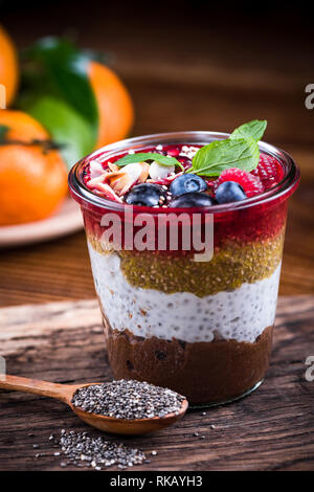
I'm trying to figure out if the raspberry located at (242, 180) or the orange located at (111, 104) is closer to the camera. Which? -> That would be the raspberry.
Please give distance of the blueberry located at (192, 200) from the sliced almond located at (127, 177). Roughly is fine. -> roughly 4 cm
So how far away from us is the blueberry located at (192, 200) in this picture? Roughly is fine. -> That's 39 cm.
What's nearer the camera in this picture, the layered dessert in jar located at (172, 282) or point (287, 45)? -> The layered dessert in jar located at (172, 282) sits closer.
Quick check: how far is the layered dessert in jar located at (172, 282) from the raspberry located at (242, 180)? Roughly is fine. -> Best guess: 5 cm.
Camera-to-point (113, 280) range? Roughly is fine. -> That's 42 cm.
Find the distance between the sliced almond located at (127, 177) and the camera. Roughly is fine. -> The sliced almond located at (127, 177) sits about 41 cm away.
How far does the camera sit from point (7, 419)? Roughly is fine. -> About 43 cm.
